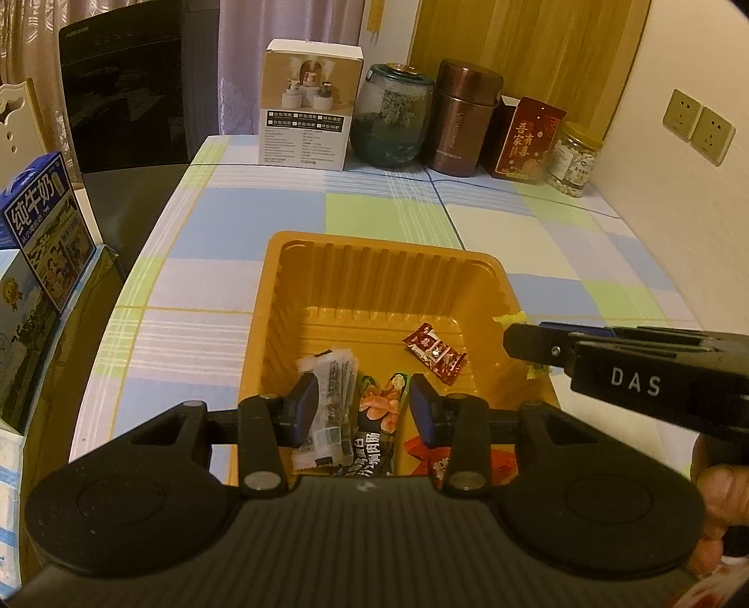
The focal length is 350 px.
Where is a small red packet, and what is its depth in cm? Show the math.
Location: (440, 358)
Opposite edges: (415, 331), (458, 372)
Size in the image = sqrt((458 - 415)^2 + (372 - 331)^2) = 59 px
True size ≈ 5.3 cm
Distance from the camera = focal length * true size / size in the image = 350 * 5.3 / 59 = 31.4 cm
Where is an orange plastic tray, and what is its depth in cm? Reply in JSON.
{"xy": [328, 292], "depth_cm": 31.6}
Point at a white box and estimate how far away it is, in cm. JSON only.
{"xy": [310, 81], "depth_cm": 40.4}
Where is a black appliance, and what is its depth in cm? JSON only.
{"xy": [139, 68], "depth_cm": 46.6}
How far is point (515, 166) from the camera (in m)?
0.577
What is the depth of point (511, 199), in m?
0.551
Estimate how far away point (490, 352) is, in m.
0.289
